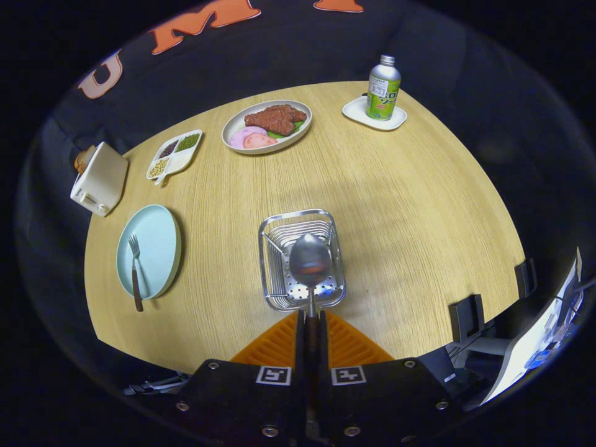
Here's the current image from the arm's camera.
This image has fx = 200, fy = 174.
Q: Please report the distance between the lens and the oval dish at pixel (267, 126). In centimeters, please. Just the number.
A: 38.9
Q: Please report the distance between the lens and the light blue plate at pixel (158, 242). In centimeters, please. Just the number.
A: 33.5
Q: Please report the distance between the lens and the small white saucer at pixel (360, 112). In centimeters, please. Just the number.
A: 39.6
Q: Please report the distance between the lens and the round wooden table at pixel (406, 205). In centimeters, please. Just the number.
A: 29.7
